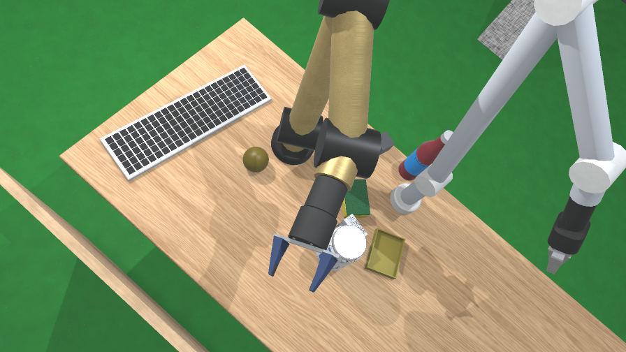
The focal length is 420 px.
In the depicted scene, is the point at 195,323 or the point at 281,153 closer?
the point at 281,153

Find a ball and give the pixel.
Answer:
(256, 159)

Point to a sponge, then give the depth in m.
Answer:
(357, 200), 1.108 m

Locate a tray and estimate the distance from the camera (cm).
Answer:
[385, 253], 110.6 cm

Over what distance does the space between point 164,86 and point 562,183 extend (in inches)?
76.29

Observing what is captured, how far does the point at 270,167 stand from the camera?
44.13 inches

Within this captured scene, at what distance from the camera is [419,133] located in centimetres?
202.0

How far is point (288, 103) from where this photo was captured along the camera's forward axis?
120.3 centimetres

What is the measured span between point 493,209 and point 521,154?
14.52 inches

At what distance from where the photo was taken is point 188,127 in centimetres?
109.1

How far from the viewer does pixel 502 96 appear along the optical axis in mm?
716

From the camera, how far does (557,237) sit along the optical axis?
78.5 cm

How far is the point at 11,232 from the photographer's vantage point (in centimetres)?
147.7

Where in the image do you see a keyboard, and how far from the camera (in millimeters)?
[184, 122], 1093 millimeters

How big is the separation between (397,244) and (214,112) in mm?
603

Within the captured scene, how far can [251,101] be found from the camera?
1.16 metres

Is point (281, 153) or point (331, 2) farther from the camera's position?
point (281, 153)

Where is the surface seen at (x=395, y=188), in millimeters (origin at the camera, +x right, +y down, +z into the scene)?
(227, 34, 1156)

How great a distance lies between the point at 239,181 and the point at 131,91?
3.144 feet

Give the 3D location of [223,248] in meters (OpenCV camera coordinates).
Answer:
(-0.217, 0.177, 1.019)

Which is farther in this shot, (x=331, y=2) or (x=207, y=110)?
(x=207, y=110)
